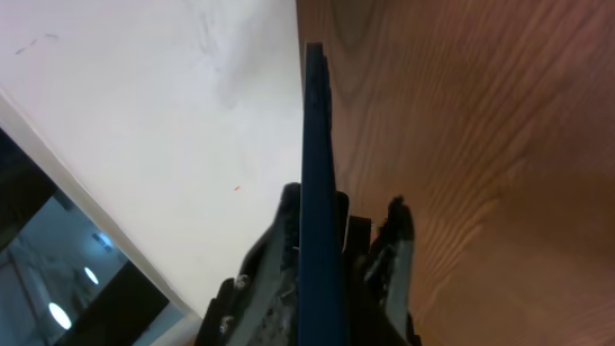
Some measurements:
Operator: Report the depth value at the spot at (603, 66).
Robot: 10.9 in.
Operator: Is the spot at (542, 324) more than 43 in from where the picture was taken?
Robot: No.
Operator: Camera-to-spot at (183, 103) range?
Robot: 18.5 in.
Operator: So how far is the spot at (560, 161) from the spot at (6, 33)?
Robot: 20.1 in.
Operator: How far off is the spot at (6, 33) from whoever took this picture?
Robot: 12.0 in.
